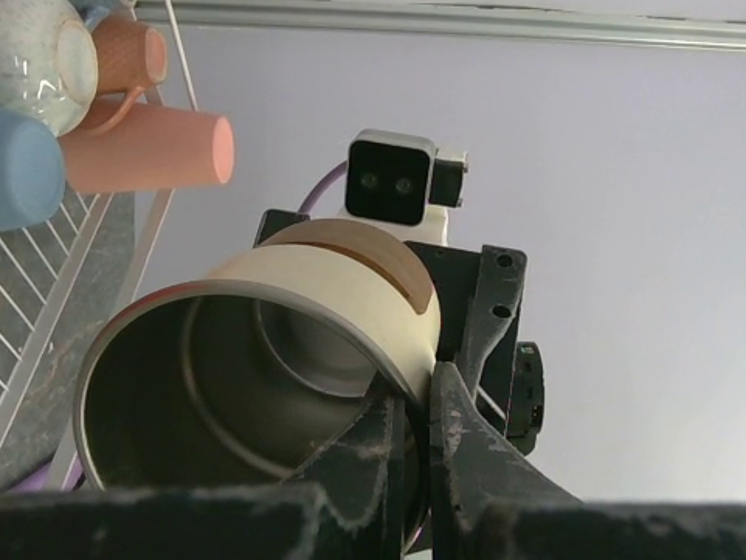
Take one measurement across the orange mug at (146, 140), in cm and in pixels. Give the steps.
True size ≈ 7.2 cm
Endpoints: (144, 105), (149, 190)
Size in the image = √((149 - 144)² + (190 - 105)²) = 85 px
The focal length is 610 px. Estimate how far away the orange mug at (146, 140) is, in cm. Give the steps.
Distance from the camera = focal length × true size / size in the image = 610 × 7.2 / 85 = 51.7 cm
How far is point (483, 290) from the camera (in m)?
0.260
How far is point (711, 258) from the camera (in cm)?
84.5
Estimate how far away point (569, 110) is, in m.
0.820
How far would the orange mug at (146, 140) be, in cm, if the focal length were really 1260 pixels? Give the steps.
Distance from the camera = focal length × true size / size in the image = 1260 × 7.2 / 85 = 106.7 cm
